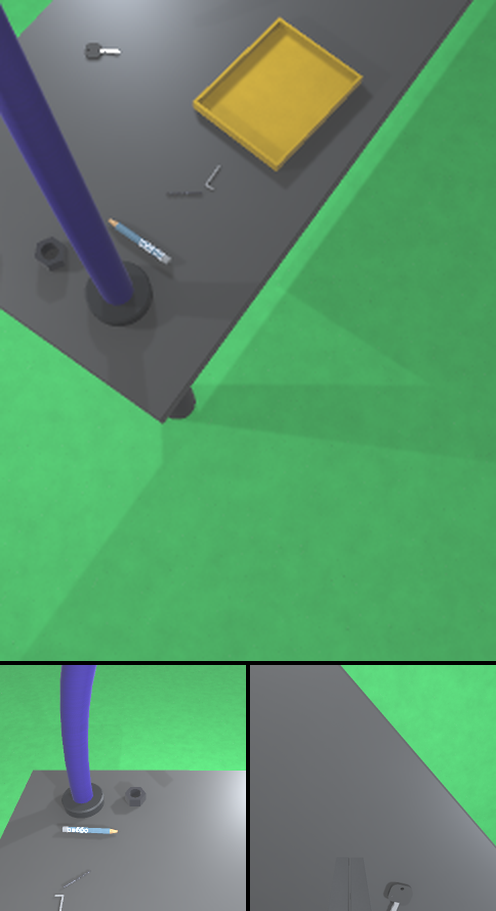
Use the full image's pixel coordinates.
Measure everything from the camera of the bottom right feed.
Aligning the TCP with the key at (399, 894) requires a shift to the right.
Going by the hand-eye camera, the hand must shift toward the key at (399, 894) down.
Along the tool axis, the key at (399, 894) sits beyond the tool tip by 11.6 centimetres.
